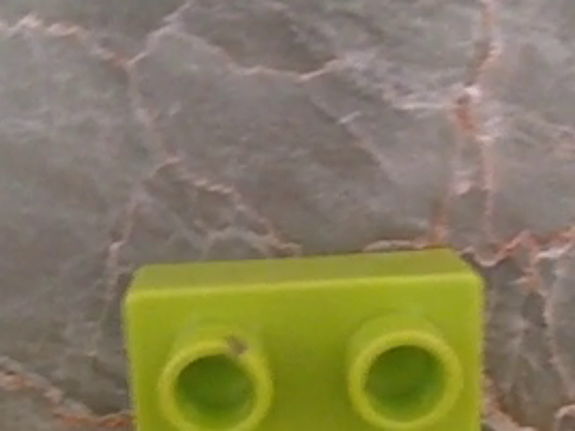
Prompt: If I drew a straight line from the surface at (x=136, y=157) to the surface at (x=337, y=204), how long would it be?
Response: 20 mm.

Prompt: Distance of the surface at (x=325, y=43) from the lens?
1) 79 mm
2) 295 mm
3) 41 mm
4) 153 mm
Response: 1

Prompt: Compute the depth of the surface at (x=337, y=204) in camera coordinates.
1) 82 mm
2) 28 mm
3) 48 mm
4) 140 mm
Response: 1

